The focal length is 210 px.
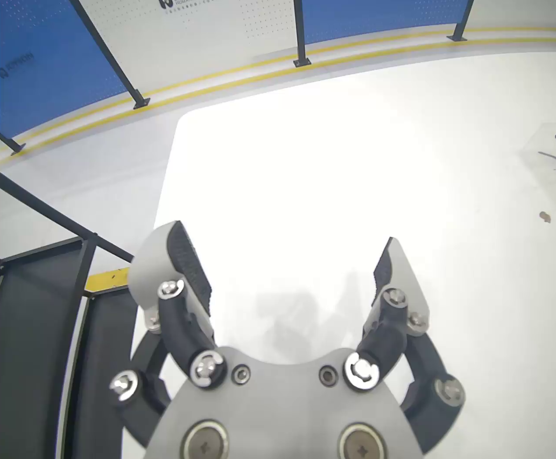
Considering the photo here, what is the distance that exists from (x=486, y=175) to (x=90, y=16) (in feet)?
6.84

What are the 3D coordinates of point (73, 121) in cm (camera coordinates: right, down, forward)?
(-189.5, -100.0, 183.2)

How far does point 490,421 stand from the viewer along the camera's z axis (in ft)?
0.39

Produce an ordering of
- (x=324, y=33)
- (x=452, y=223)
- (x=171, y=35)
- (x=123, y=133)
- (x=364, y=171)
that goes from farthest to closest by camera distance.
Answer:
(x=123, y=133)
(x=324, y=33)
(x=171, y=35)
(x=364, y=171)
(x=452, y=223)

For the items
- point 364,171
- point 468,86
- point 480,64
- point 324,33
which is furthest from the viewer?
point 324,33

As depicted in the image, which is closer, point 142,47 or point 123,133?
point 142,47

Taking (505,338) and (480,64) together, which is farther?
(480,64)

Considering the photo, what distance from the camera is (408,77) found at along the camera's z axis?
1.114 ft

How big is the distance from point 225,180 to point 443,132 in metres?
0.30

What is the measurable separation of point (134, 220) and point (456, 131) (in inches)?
55.62

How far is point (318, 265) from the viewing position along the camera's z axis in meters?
0.20

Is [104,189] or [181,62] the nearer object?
[104,189]

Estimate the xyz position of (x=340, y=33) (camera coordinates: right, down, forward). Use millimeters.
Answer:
(469, -1479, 1478)

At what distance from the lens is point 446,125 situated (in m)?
0.27

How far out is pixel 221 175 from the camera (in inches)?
11.05

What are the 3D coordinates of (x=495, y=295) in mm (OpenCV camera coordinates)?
(184, 56, 160)

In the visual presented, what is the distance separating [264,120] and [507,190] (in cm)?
33.1

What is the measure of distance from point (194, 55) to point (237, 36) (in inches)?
13.81

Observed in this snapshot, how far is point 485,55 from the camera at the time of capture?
1505 millimetres

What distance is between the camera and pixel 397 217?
0.21 meters

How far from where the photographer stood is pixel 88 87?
5.017ft

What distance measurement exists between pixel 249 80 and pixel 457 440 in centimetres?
210.3

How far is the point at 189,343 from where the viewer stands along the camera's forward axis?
0.07m
